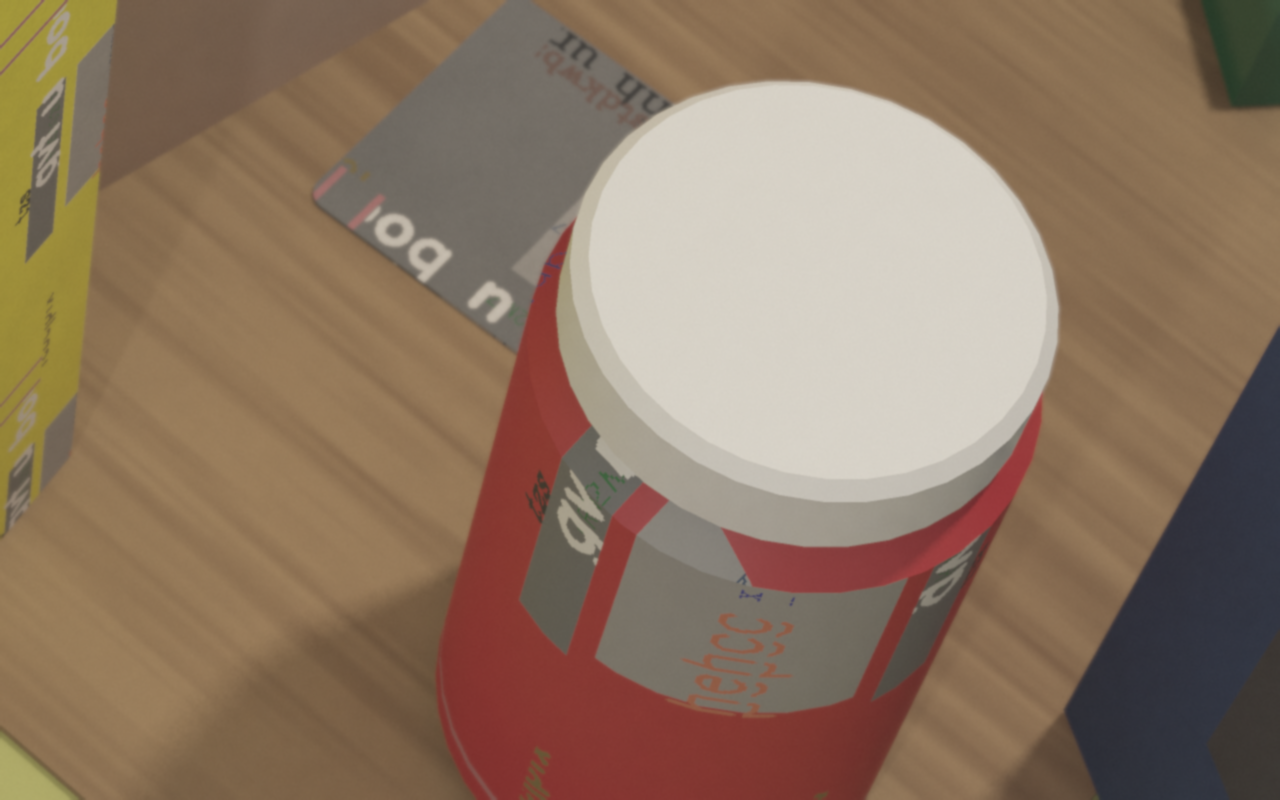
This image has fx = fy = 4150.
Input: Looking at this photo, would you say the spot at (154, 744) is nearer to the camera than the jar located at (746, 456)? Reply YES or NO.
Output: NO
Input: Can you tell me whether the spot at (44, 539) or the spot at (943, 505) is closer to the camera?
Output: spot at (943, 505)
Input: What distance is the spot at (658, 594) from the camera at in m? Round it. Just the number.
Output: 0.51
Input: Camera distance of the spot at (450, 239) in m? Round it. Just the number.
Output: 0.64
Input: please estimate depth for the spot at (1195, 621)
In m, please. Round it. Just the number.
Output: 0.57
